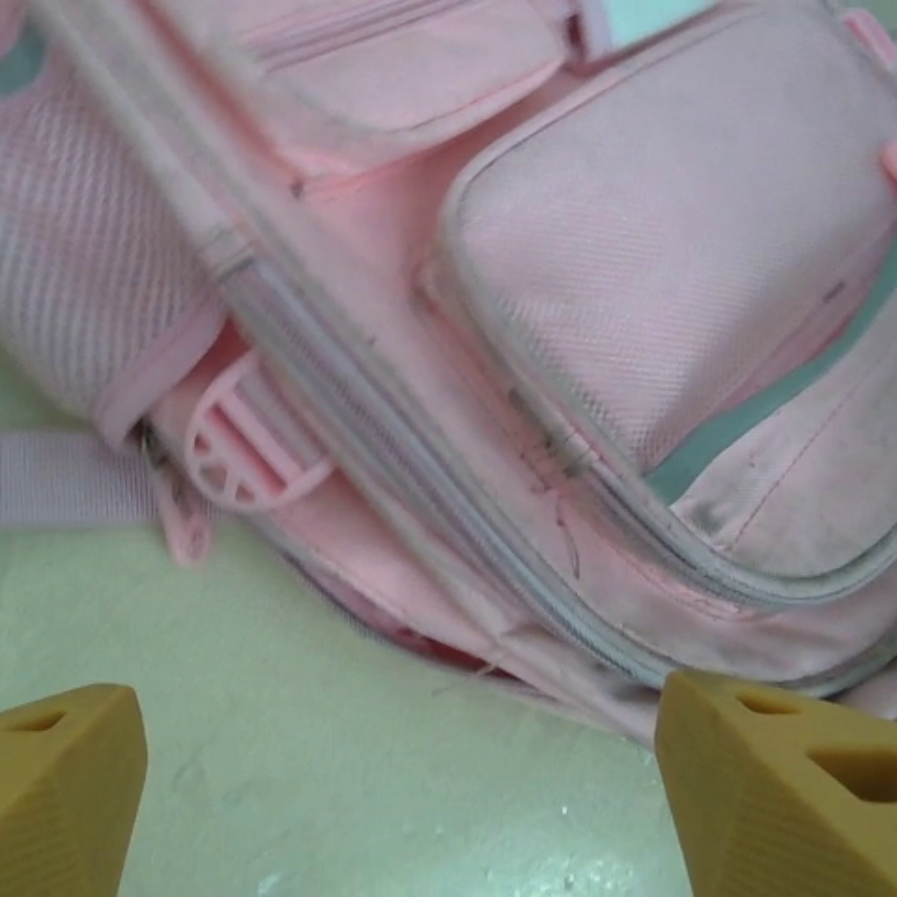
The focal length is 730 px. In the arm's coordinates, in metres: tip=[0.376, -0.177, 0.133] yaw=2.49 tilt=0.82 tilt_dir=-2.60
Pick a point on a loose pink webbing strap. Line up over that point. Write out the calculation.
Loose pink webbing strap: pixel (12, 473)
Where the gripper would land: (232, 683)
Offset right in the picture ≈ -0.061 m
Offset up in the picture ≈ 0.053 m
Picture right, in the arm's axes = (cos(yaw), sin(yaw)) = (cos(2.49), sin(2.49)) = (-0.795, 0.606)
Picture up, in the arm's axes = (-sin(yaw), cos(yaw)) = (-0.606, -0.795)
Move = offset right · picture right + offset up · picture up = -0.061 · (-0.795, 0.606) + 0.053 · (-0.606, -0.795) = (0.016, -0.079) m
Target = tip + move = (0.376, -0.177) + (0.016, -0.079) = (0.392, -0.256) m
Length of the move = √(0.016² + (-0.079)²) = 0.081 m
Lined up already (within 0.02 m)? 0.081 ≥ 0.02, so no
